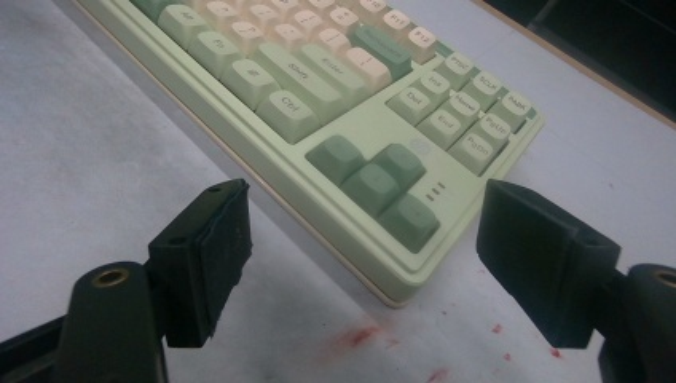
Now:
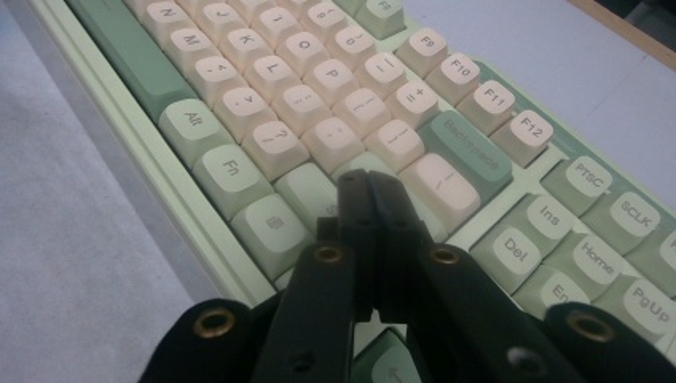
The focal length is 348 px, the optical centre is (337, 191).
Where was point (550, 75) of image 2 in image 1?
[446, 35]
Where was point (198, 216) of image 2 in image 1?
[196, 74]
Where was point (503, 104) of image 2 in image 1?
[402, 24]
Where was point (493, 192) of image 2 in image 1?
[401, 73]
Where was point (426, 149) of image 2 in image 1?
[352, 45]
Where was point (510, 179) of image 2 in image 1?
[412, 69]
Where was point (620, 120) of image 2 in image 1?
[496, 65]
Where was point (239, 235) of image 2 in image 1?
[228, 84]
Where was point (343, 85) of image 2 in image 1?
[292, 7]
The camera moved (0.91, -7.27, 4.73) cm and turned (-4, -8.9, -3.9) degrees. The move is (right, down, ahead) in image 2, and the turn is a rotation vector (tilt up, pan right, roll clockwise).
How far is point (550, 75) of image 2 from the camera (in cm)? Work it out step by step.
Same point in image 1: (446, 35)
Lens distortion: small
With the camera's turn undone = (446, 35) rotated by (4, 8.9, 3.9) degrees = (527, 3)
Shift in y = 3 − 75 = -72 px
Pixels from centre = 3 − 191 = -188 px
Depth = (focal length × move down − pixels from centre × move ahead) / shift = (348 × (-7.27) − (-188) × 4.73) / (-72) = (-2529.96 − (-889.24)) / (-72) = -1640.72 / (-72) = 22.8 cm
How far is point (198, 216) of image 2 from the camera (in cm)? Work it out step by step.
Same point in image 1: (196, 74)
Lens distortion: small
With the camera's turn undone = (196, 74) rotated by (4, 8.9, 3.9) degrees = (262, 45)
Shift in y = 45 − 216 = -171 px
Pixels from centre = 45 − 191 = -146 px
Depth = (focal length × move down − pixels from centre × move ahead) / shift = (348 × (-7.27) − (-146) × 4.73) / (-171) = (-2529.96 − (-690.58)) / (-171) = -1839.38 / (-171) = 10.8 cm
